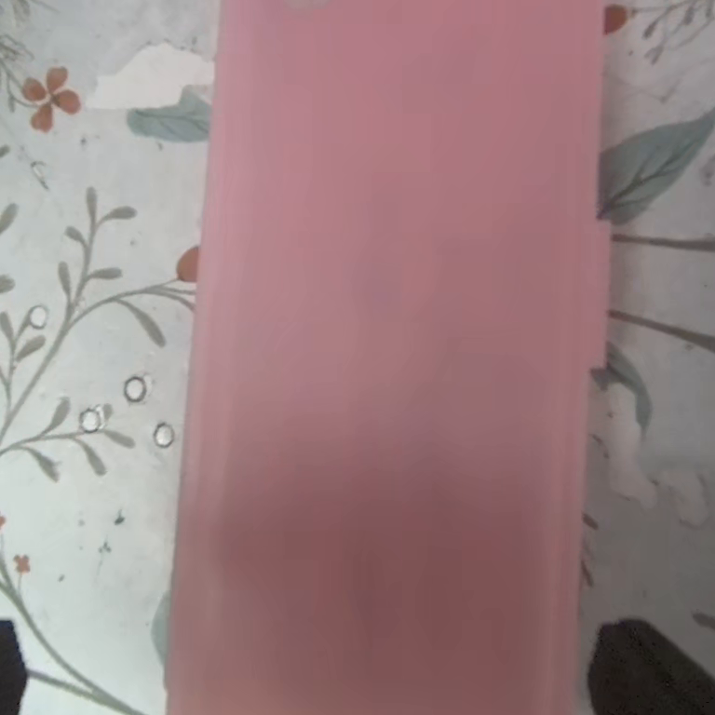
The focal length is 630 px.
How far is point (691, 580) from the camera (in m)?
0.124
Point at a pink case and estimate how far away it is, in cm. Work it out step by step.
Location: (402, 238)
Endpoints: (199, 298), (602, 329)
Span in pixels = sqrt((602 - 199)^2 + (329 - 298)^2) = 404 px
Real span: about 8.6 cm
Depth = focal length * real span / span in pixels = 630 * 8.6 / 404 = 13.4 cm
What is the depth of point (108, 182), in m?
0.151
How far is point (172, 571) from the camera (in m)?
0.140
